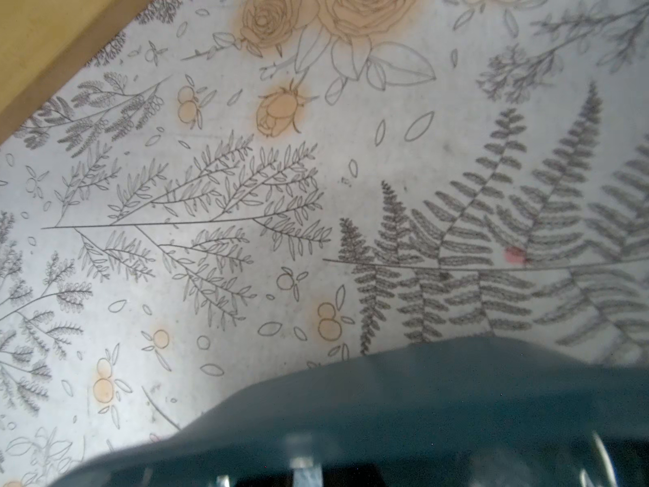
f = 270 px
Query: What's the camera's distance to the spot at pixel (631, 116), in inches? A rough figure will do. Write numbers in words.
Result: Three inches
Query: What's the distance from my viewpoint to the spot at pixel (602, 63), in inches? A rough figure will do. Write numbers in words.
Result: Four inches
Query: Check if the spot at pixel (564, 59) is closer to camera than the spot at pixel (132, 289).
Result: Yes
Query: Given 10 inches, is the spot at pixel (177, 73) nearer the camera than that?
Result: Yes
